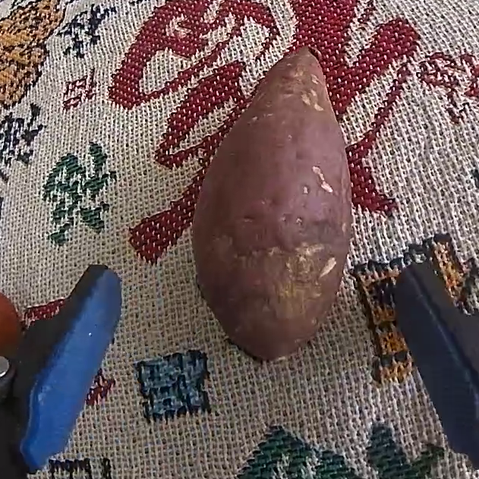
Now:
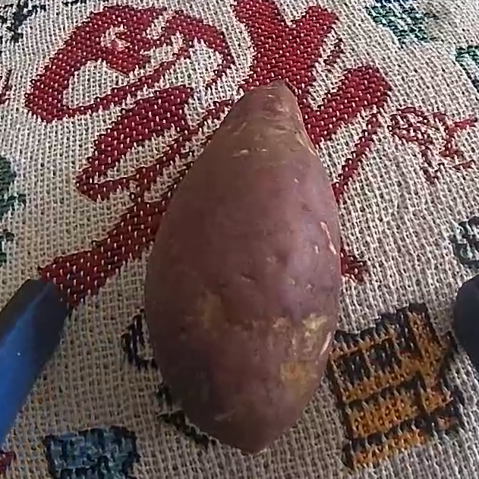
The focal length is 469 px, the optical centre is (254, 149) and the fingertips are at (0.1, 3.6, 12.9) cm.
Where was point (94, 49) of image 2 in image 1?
[161, 40]
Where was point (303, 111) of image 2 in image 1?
[338, 69]
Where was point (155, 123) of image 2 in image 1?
[216, 97]
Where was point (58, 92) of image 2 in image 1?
[135, 82]
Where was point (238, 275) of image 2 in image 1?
[241, 217]
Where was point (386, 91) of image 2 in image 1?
[415, 40]
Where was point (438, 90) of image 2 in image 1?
[465, 33]
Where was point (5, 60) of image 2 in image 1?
[88, 61]
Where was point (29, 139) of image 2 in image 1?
[114, 125]
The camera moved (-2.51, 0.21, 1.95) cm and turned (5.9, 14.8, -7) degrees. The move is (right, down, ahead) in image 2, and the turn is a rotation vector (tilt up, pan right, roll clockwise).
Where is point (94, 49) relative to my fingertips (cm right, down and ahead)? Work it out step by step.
Match in image 1: (161, 40)
Lens distortion: too large to triangulate
Depth ≈ 16.5 cm
Right of the camera ≈ -6.0 cm
Down from the camera ≈ -3.7 cm
From the fingertips = (right, down, depth) - fingertips = (-6.0, -3.7, 16.5) - (0.1, 3.6, 12.9) = (-6.1, -7.3, 3.6) cm
Would closing now pinch that exact spot? no
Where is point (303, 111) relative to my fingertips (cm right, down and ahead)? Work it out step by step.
Match in image 1: (338, 69)
Lens distortion: small
With the camera's turn undone = (338, 69) rotated by (-5.9, -14.8, 7) degrees = (222, 122)
Shift in x = 222 - 303 = -81 px
Pixels from centre = 222 - 254 = -32 px
Depth = (focal length * move right - pixels from centre * move ahead) / shift = (469 * (-2.51) - (-32) * 1.95) / (-81) = (-1177.19 - (-62.4)) / (-81) = -1114.79 / (-81) = 13.8 cm
Right of the camera = (x - centre x) * depth / focal length = (303 - 254) * 13.8 / 469 = 1.4 cm
Down from the camera = (y - centre y) * depth / focal length = (111 - 149) * 13.8 / 469 = -1.1 cm
From the fingertips = (right, down, depth) - fingertips = (1.4, -1.1, 13.8) - (0.1, 3.6, 12.9) = (1.3, -4.7, 0.9) cm
Would closing now pinch that exact spot? no
